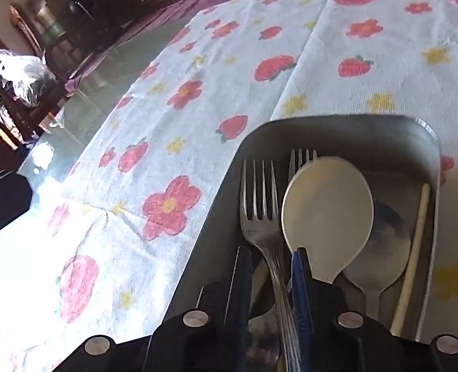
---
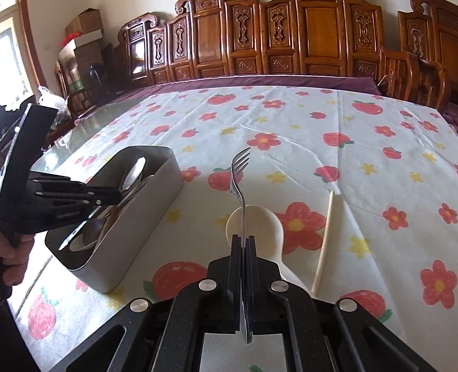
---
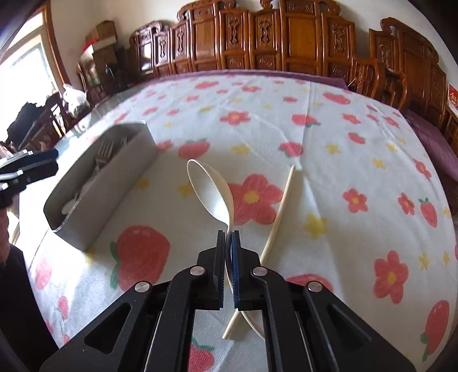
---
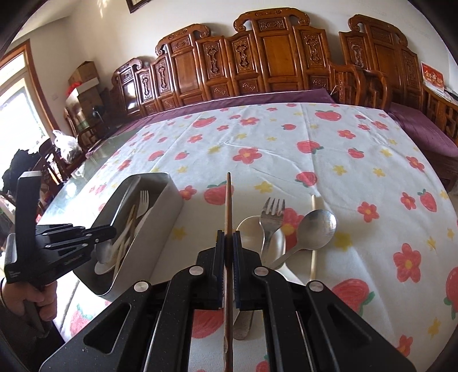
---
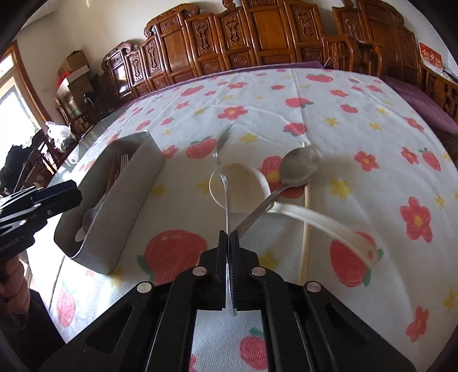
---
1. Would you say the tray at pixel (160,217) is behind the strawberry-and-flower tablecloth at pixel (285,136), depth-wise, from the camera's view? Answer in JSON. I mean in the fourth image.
{"estimate": false}
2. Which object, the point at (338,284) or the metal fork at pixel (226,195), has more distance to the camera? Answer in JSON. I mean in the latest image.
{"estimate": "metal fork at pixel (226,195)"}
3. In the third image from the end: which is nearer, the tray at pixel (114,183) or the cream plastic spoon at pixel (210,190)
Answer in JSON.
{"estimate": "cream plastic spoon"}
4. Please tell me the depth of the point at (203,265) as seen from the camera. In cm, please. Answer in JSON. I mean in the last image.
{"estimate_cm": 8.7}
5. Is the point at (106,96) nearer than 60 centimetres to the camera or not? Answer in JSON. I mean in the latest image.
{"estimate": false}
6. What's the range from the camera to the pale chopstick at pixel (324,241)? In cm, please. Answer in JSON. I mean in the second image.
{"estimate_cm": 20.0}
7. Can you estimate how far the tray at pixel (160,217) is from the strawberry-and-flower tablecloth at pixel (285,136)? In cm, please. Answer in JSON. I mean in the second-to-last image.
{"estimate_cm": 30.0}
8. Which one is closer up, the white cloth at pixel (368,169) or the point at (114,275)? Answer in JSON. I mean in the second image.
{"estimate": "point at (114,275)"}
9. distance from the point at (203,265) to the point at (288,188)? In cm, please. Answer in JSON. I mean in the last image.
{"estimate_cm": 12.1}
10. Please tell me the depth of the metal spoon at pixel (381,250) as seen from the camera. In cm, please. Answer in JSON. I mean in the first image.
{"estimate_cm": 16.7}
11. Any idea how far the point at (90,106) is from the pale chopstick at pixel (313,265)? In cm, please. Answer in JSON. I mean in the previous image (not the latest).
{"estimate_cm": 223.0}
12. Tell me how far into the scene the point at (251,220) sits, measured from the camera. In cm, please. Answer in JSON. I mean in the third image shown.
{"estimate_cm": 17.0}
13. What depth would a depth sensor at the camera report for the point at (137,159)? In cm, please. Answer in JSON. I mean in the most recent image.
{"estimate_cm": 20.2}
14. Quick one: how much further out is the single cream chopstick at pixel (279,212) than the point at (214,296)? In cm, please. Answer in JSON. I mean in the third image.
{"estimate_cm": 10.4}
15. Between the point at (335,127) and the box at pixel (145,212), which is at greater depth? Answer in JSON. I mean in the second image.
{"estimate": "point at (335,127)"}
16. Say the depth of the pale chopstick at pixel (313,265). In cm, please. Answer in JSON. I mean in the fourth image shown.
{"estimate_cm": 16.5}
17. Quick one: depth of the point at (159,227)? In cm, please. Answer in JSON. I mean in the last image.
{"estimate_cm": 18.6}
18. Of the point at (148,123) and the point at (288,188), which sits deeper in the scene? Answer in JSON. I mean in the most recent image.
{"estimate": "point at (148,123)"}
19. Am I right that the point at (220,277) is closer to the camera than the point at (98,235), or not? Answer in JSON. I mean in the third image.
{"estimate": true}
